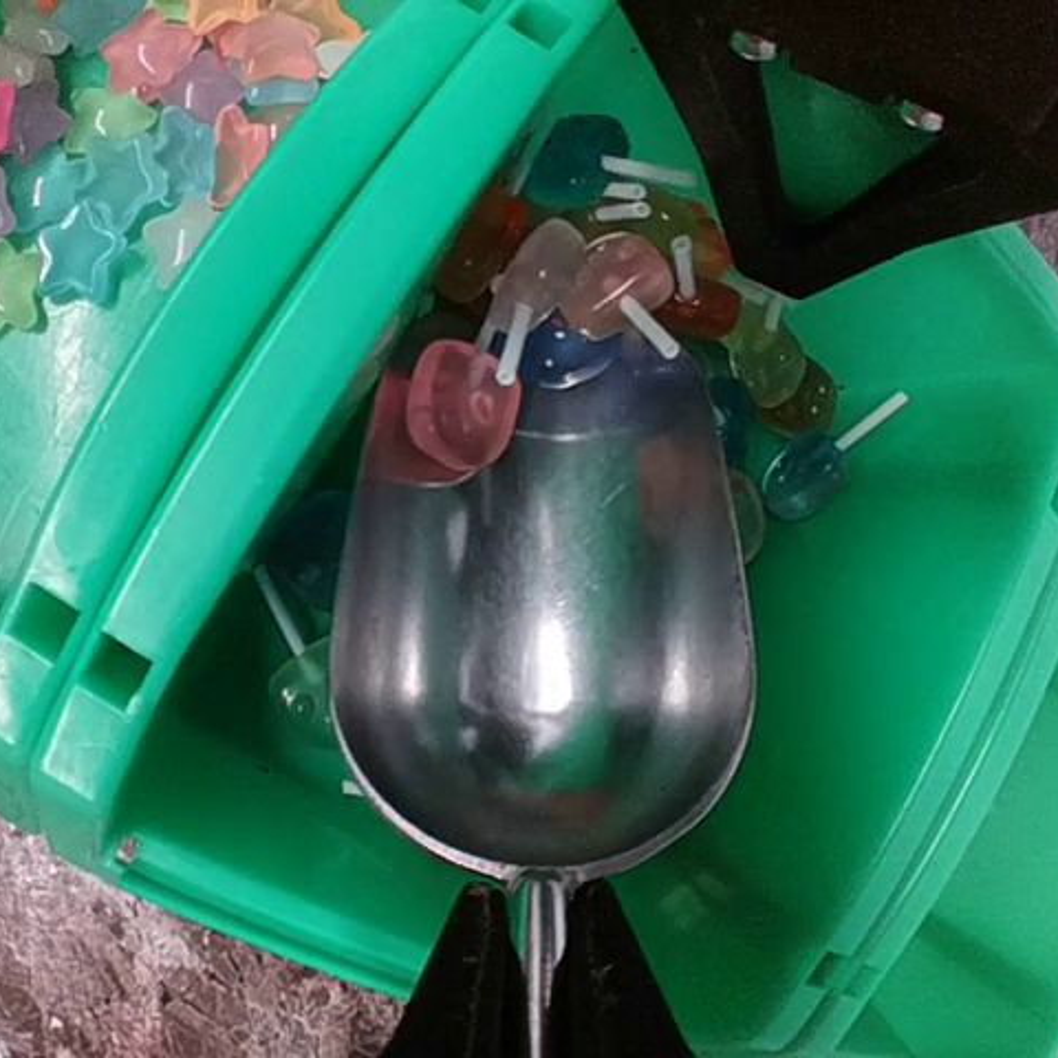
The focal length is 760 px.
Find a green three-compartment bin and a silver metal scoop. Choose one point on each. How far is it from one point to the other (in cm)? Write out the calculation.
Green three-compartment bin: pixel (1003, 638), depth ≈ 10.8 cm
Silver metal scoop: pixel (543, 677), depth ≈ 10.1 cm
Difference in the image plane ≈ 7.7 cm
Depth difference = 10.8 − 10.1 = 0.7 cm
Total distance = √(difference in the image plane² + depth difference²) = √(7.7² + 0.7²) = 7.7 cm
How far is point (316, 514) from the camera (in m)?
0.14
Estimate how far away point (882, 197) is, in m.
0.10
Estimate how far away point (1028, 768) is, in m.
0.20
